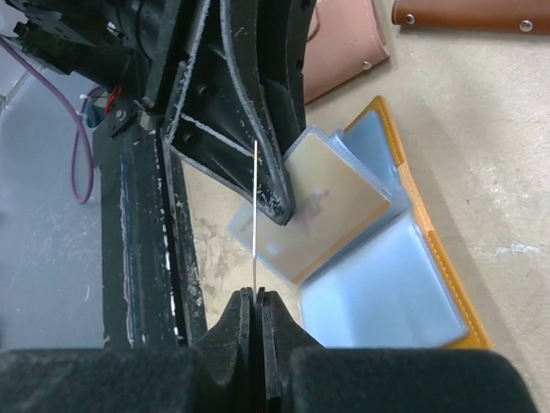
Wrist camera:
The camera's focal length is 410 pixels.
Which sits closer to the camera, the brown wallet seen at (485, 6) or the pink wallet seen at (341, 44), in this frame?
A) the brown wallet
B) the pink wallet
A
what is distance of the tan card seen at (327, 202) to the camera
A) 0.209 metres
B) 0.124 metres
A
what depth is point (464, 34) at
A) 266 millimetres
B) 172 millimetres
A
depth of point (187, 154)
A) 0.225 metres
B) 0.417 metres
A
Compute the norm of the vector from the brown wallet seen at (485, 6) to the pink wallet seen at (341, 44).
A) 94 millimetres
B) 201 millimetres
A
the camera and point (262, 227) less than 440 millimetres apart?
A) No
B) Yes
B
